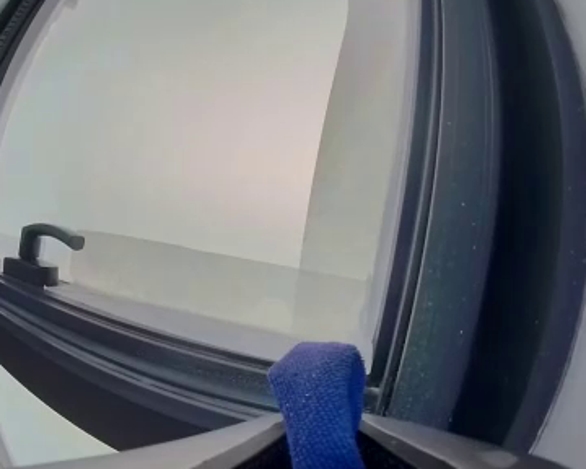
measured depth of the surface at <450, 328> (centimetres):
8.0
camera-to-surface at <129, 212> distance (centimetres):
22.1
lens-to-surface at <246, 378> distance (centimetres):
11.9
camera-to-surface at <201, 284> distance (centimetres):
19.5
depth of the surface at <176, 197> (centimetres):
21.0
the surface at <422, 188> or the surface at <349, 83> farther away:
surface at <349, 83>
